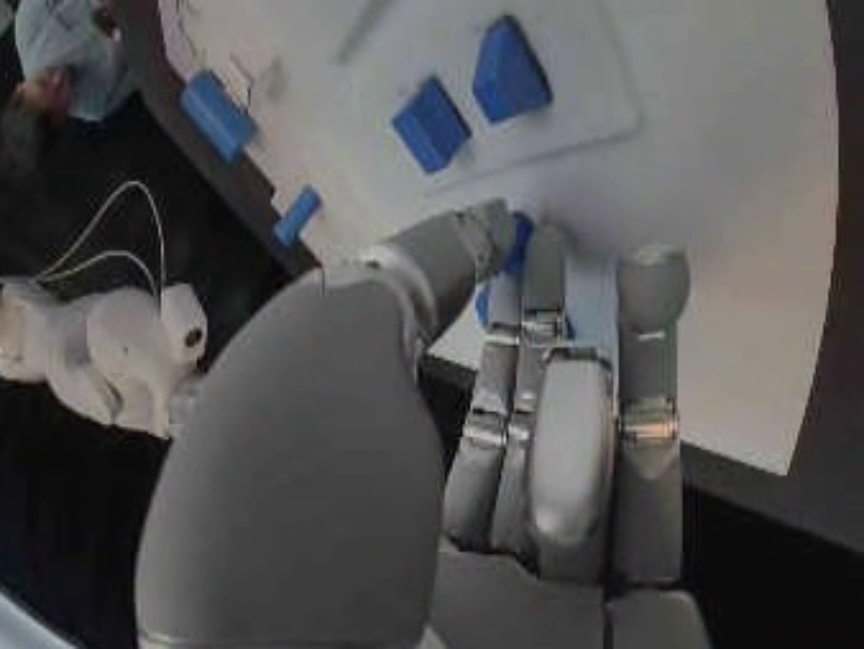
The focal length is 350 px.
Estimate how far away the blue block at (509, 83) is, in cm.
8.1
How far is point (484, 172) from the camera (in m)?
0.130
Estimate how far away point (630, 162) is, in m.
0.088
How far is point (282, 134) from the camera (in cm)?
22.2
